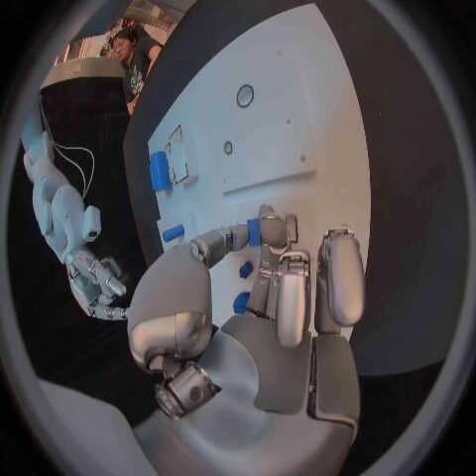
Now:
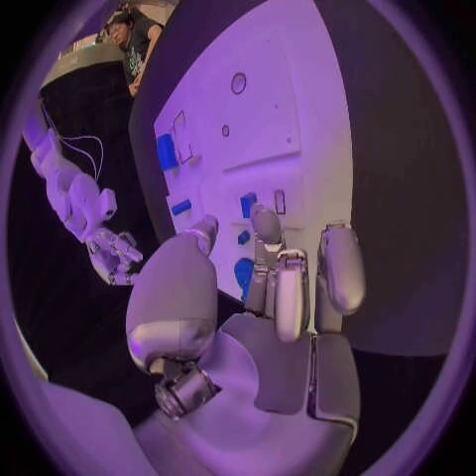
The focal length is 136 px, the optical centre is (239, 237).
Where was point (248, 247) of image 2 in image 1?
[250, 280]
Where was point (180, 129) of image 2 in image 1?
[177, 146]
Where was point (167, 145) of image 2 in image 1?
[160, 163]
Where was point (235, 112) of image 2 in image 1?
[240, 127]
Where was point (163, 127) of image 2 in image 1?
[158, 144]
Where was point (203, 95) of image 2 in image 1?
[204, 109]
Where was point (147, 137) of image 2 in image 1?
[140, 154]
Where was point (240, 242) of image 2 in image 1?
[242, 275]
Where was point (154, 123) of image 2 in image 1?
[148, 139]
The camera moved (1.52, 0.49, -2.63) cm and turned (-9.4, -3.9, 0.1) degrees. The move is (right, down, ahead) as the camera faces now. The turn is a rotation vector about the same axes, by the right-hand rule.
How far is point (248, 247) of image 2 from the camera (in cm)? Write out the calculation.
Same point in image 1: (250, 280)
Lens distortion: too large to triangulate
Depth ≈ 22.6 cm
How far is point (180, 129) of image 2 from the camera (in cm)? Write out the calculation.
Same point in image 1: (177, 146)
Lens distortion: too large to triangulate
Depth ≈ 19.8 cm
